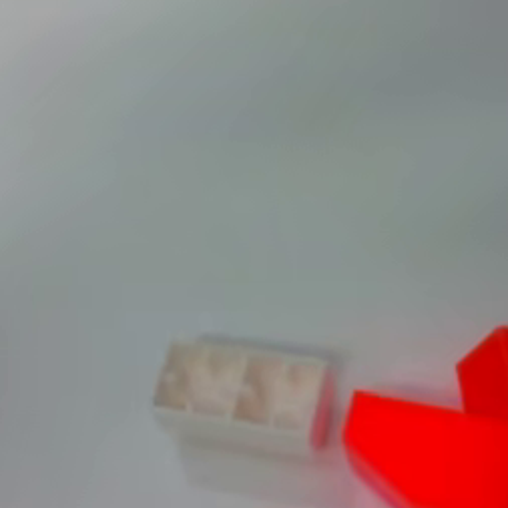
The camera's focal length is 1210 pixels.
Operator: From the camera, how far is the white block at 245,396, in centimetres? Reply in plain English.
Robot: The z-distance from the camera to the white block at 245,396 is 22.4 centimetres.
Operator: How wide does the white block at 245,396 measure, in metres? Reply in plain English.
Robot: Measured across, the white block at 245,396 comes to 0.019 metres.
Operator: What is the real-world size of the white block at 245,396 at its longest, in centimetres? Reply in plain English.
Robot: Taking its longest dimension, the white block at 245,396 measures about 3.3 centimetres.
